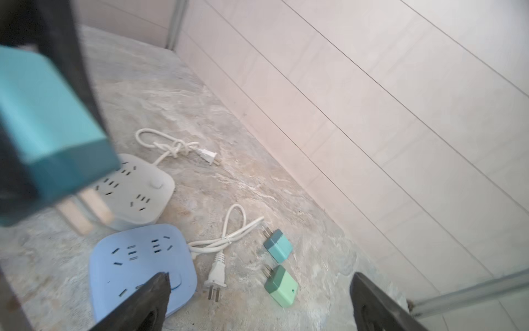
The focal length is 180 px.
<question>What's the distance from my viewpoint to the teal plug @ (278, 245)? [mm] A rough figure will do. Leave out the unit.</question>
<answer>348</answer>
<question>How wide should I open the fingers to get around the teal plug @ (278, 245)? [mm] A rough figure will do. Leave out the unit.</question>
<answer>43</answer>
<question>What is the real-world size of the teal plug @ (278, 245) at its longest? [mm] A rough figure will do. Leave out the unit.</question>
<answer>71</answer>
